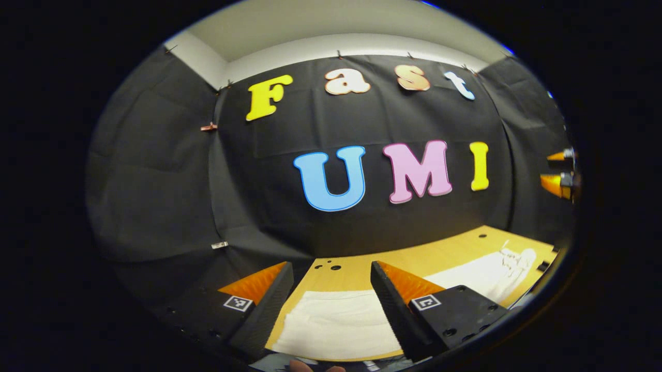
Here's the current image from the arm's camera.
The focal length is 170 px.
Question: At what distance from the camera does the table near (357,272) appear?
Answer: 69.7 centimeters

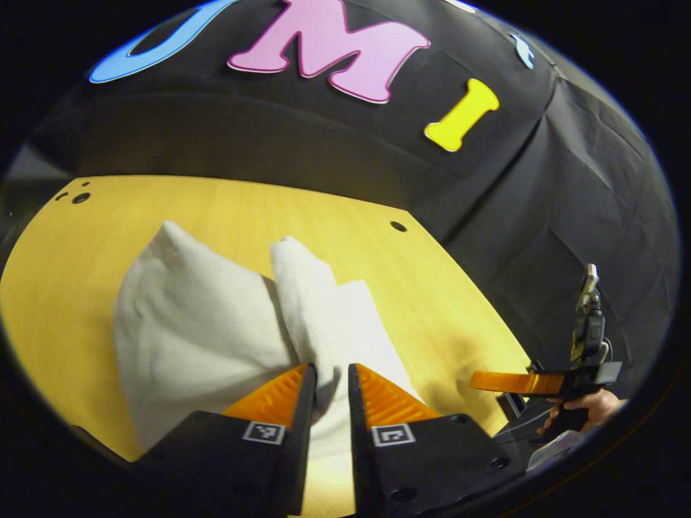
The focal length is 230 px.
Question: At what distance from the camera does the white trousers near (214,330) appear?
Answer: 14.1 centimeters

